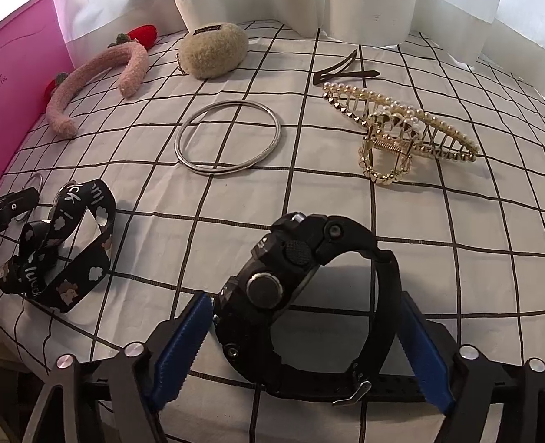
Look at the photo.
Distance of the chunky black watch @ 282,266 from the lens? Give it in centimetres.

around 7.1 centimeters

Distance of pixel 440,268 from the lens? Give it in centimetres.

around 11.6 centimeters

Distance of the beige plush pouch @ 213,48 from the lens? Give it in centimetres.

around 19.1 centimeters

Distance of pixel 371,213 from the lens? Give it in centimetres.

around 13.6 centimeters

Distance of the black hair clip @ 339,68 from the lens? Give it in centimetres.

around 21.2 centimeters

